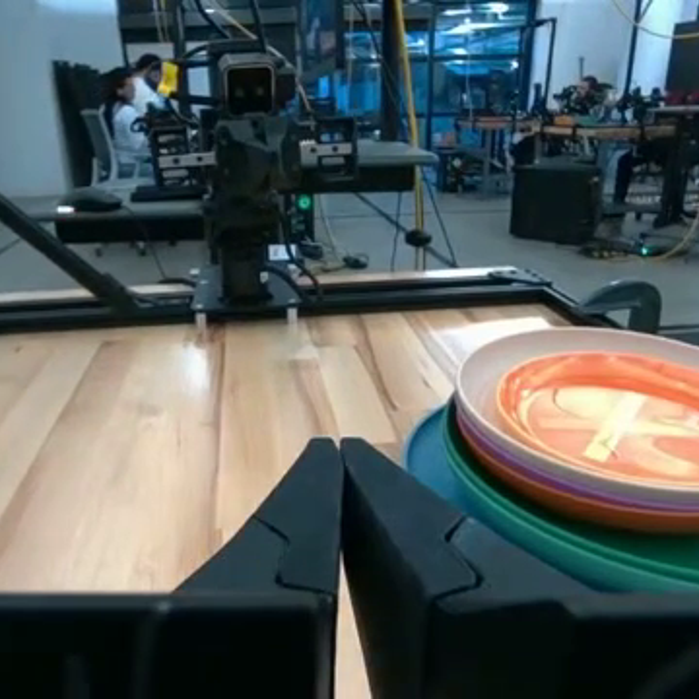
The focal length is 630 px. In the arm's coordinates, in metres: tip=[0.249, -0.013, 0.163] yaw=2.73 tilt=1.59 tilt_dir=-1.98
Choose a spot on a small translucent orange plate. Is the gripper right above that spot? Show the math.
Small translucent orange plate: at (630, 416)
Spot straight below the gripper: below the picture
Offset right in the picture ≈ 0.201 m
Offset up in the picture ≈ 0.266 m
Picture right, in the arm's axes = (cos(yaw), sin(yaw)) = (cos(2.73), sin(2.73)) = (-0.916, 0.400)
Picture up, in the arm's axes = (-sin(yaw), cos(yaw)) = (-0.400, -0.916)
Move = offset right × picture right + offset up × picture up = 0.201 × (-0.916, 0.400) + 0.266 × (-0.400, -0.916) = (-0.291, -0.163) m
Target = tip + move = (0.249, -0.013) + (-0.291, -0.163) = (-0.042, -0.176) m
Length of the move = √((-0.291)² + (-0.163)²) = 0.334 m
Lined up (within 0.02 m)? 0.334 ≥ 0.02, so no
